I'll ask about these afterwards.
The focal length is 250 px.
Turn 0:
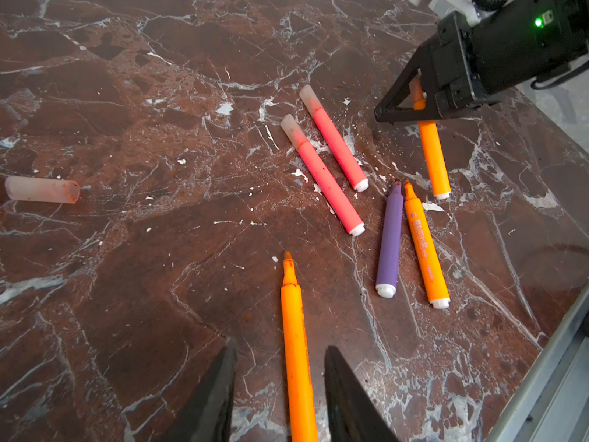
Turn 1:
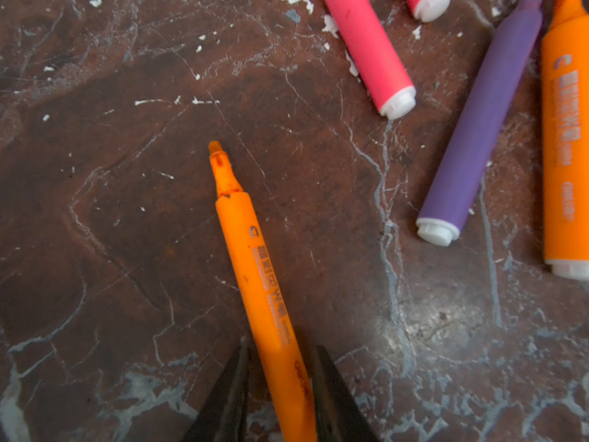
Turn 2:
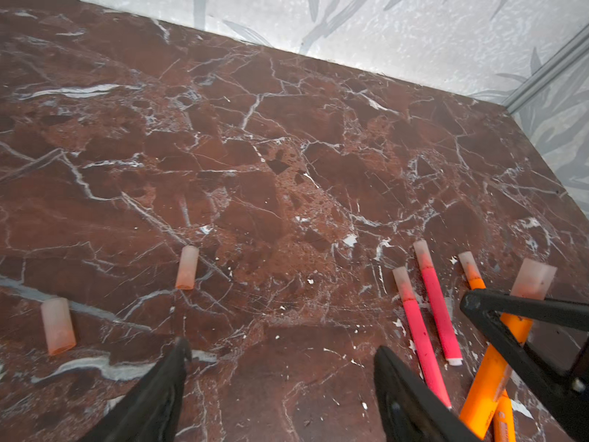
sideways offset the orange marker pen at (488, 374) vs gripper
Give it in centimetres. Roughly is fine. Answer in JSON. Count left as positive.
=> {"left_cm": -14}
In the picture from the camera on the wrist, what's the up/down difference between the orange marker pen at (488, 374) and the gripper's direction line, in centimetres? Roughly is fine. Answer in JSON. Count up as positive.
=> {"up_cm": -8}
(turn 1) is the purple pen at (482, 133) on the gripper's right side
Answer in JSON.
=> {"answer": true}
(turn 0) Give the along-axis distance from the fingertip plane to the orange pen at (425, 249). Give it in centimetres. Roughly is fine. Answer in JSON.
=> {"answer_cm": 13}
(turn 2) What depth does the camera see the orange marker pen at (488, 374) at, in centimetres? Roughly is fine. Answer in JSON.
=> {"answer_cm": 17}
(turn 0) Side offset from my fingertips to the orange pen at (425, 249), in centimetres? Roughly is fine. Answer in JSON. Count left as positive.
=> {"left_cm": -14}
